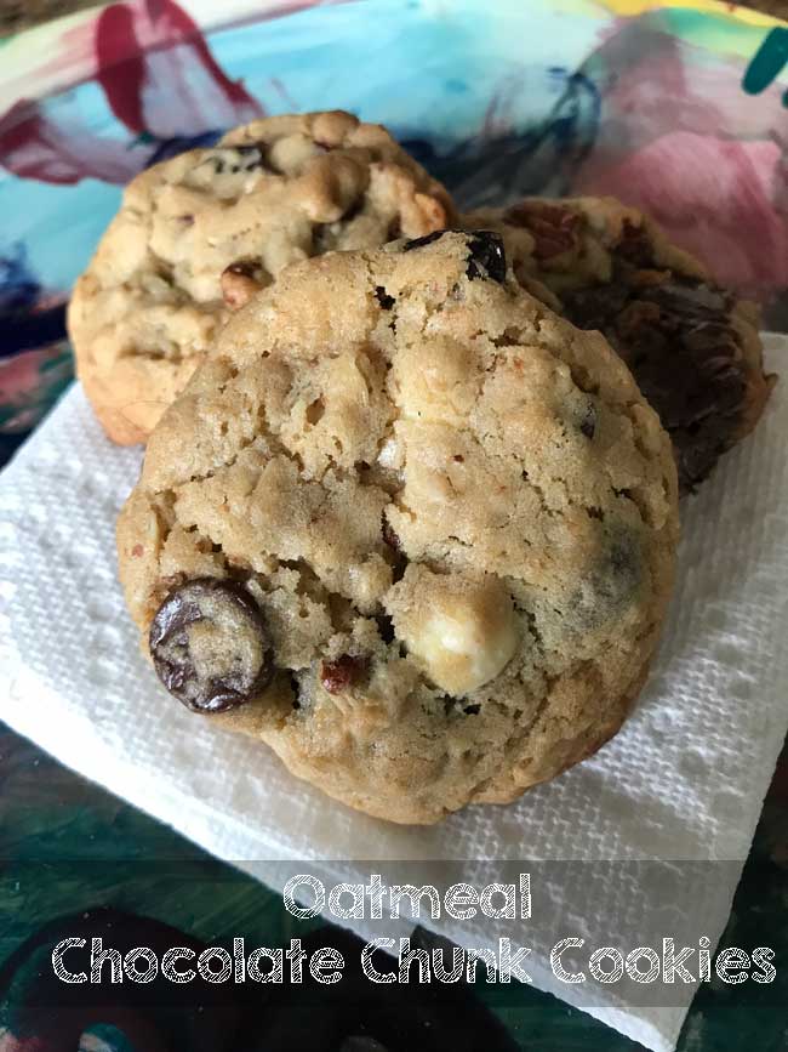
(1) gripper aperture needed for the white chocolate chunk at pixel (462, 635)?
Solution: roughly 1.4 cm
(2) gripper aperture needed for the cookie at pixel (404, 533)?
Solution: roughly 7.1 cm
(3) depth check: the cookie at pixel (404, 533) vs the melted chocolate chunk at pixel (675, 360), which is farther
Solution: I think the melted chocolate chunk.
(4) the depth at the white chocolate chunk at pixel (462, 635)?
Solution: It's roughly 17.5 cm from the lens.
